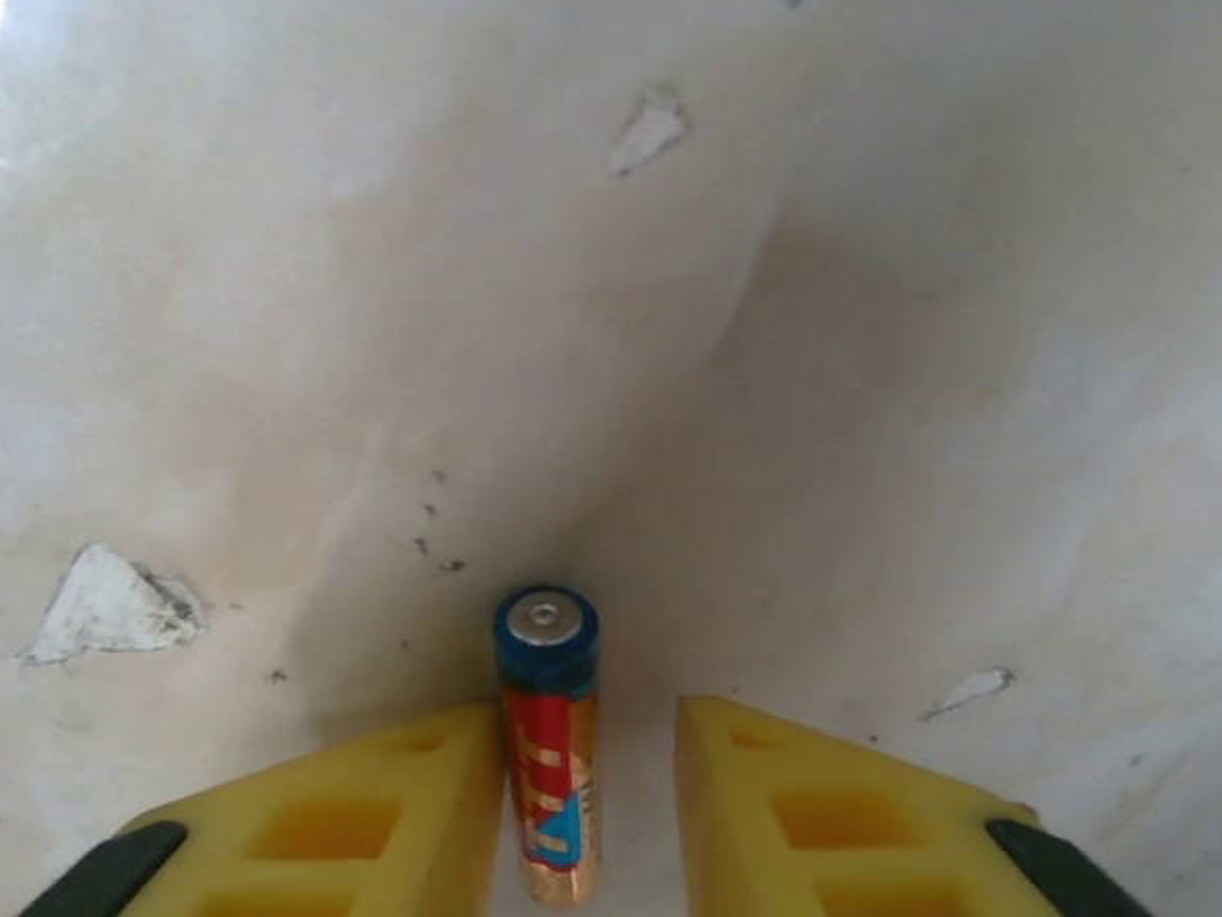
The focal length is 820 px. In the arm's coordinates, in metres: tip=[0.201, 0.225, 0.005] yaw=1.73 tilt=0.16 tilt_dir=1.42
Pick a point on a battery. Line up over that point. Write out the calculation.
Battery: pixel (545, 626)
Going straight down, the gripper lands at: (585, 736)
Gap right in the picture ≈ -0.005 m
Gap up in the picture ≈ 0.023 m
Picture right, in the arm's axes = (cos(yaw), sin(yaw)) = (cos(1.73), sin(1.73)) = (-0.159, 0.987)
Picture up, in the arm's axes = (-sin(yaw), cos(yaw)) = (-0.987, -0.159)
Move = gap right * picture right + gap up * picture up = -0.005 * (-0.159, 0.987) + 0.023 * (-0.987, -0.159) = (-0.022, -0.009) m
New position = tip + move = (0.201, 0.225) + (-0.022, -0.009) = (0.179, 0.216) m
Distance to move = sqrt((-0.022)^2 + (-0.009)^2) = 0.024 m
Lined up before moving (within 0.02 m)? 0.024 >= 0.02, so no
